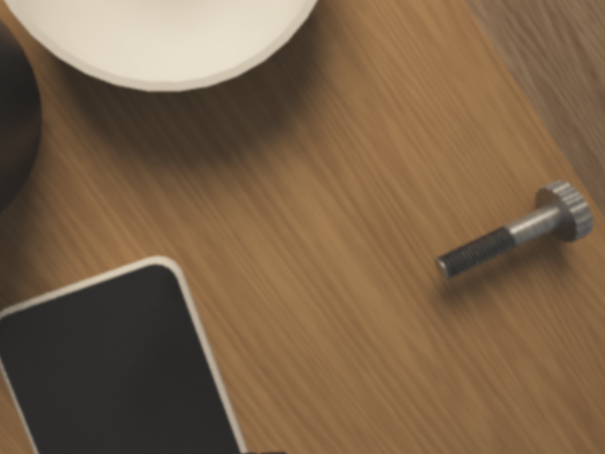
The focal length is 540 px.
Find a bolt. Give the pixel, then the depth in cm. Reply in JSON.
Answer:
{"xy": [552, 215], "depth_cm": 20.9}

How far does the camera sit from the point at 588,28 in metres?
1.186

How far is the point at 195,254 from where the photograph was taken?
0.210 meters

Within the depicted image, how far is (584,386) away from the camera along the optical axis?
0.776ft

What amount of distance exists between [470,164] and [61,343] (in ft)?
0.571

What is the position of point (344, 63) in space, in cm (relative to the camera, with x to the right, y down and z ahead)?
(1.6, -6.4, 21.0)

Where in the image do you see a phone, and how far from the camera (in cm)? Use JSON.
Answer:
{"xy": [121, 399], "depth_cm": 20.3}

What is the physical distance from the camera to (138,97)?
7.91 inches

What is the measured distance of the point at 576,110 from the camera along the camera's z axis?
47.27 inches

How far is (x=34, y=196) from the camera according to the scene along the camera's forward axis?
0.655 feet

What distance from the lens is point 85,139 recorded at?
20.0 cm

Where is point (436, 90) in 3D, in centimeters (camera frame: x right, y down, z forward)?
(5.3, -5.4, 21.5)

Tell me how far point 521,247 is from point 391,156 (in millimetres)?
66

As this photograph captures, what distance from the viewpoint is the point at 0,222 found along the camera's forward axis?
19.9 centimetres

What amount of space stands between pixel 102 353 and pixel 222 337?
0.150 feet
